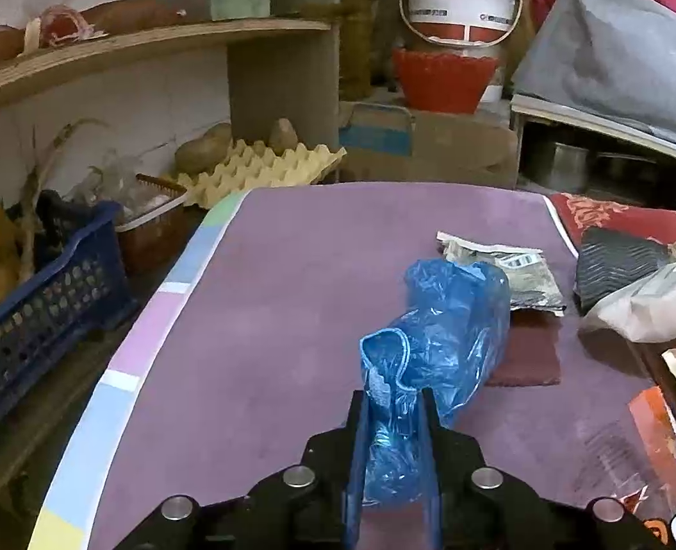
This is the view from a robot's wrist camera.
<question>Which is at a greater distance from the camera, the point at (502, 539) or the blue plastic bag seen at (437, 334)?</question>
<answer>the blue plastic bag seen at (437, 334)</answer>
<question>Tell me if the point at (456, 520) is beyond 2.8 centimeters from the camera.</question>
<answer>yes</answer>
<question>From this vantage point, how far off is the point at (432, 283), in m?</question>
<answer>0.163 meters</answer>
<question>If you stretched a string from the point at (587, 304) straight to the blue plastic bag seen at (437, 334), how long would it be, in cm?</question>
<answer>18.3 centimeters</answer>
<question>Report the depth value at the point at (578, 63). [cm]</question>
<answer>71.6 centimeters</answer>
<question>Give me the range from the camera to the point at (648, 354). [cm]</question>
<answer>21.4 centimeters</answer>
